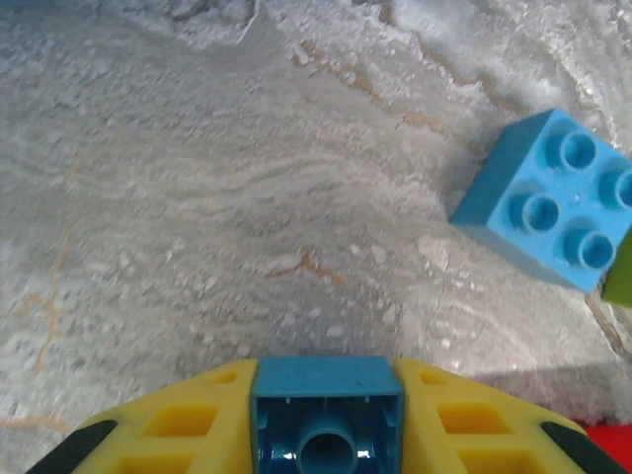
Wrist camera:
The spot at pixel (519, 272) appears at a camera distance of 10.9 cm.
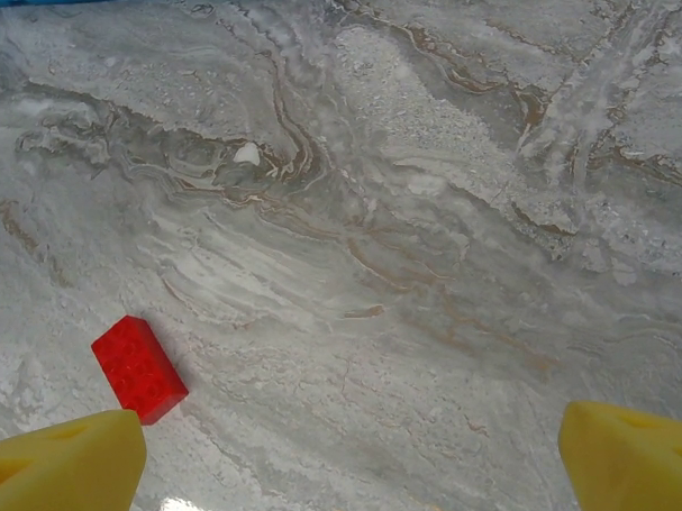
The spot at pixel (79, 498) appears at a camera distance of 7.3 cm.
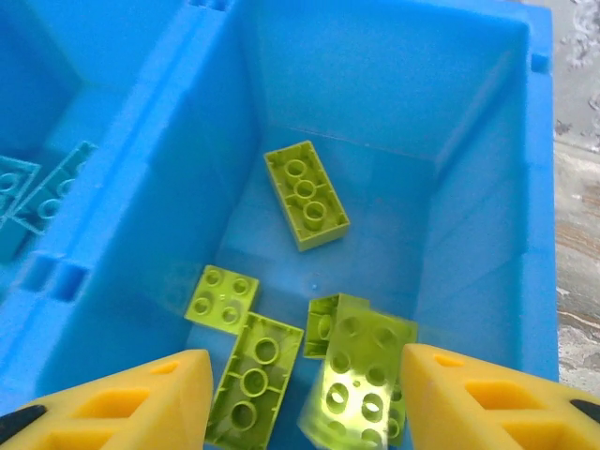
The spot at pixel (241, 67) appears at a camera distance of 19.1 cm.
